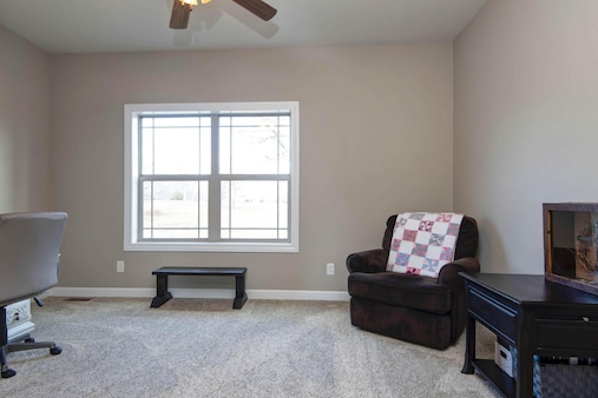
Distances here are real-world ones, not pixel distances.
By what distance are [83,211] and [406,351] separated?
357 centimetres

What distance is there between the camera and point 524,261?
2428 mm

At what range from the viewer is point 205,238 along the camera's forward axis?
3.89 meters

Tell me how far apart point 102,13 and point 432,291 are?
3.57 metres

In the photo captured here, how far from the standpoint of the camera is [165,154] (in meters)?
3.92

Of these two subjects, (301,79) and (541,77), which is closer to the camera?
(541,77)

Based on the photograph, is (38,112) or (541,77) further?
(38,112)

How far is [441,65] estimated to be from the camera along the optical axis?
144 inches

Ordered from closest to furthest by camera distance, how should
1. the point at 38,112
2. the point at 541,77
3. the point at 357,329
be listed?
the point at 541,77, the point at 357,329, the point at 38,112

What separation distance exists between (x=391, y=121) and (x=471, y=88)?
786 mm

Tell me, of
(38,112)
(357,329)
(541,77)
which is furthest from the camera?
(38,112)

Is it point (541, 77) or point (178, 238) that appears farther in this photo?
point (178, 238)

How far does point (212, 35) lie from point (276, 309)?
9.14 ft

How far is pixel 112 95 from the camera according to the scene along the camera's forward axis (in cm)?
381

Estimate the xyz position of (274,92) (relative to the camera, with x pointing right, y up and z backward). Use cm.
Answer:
(-27, 115, -375)

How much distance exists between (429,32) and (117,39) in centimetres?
314

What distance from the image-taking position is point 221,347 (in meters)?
2.46

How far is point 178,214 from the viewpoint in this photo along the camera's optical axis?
3908 millimetres

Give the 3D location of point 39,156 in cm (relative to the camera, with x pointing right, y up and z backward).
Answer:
(-282, 47, -368)

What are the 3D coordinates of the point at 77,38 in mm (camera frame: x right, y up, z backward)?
(-2251, 1629, -3472)

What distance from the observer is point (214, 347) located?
8.06ft

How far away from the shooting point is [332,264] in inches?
146

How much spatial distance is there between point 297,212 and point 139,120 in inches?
82.6
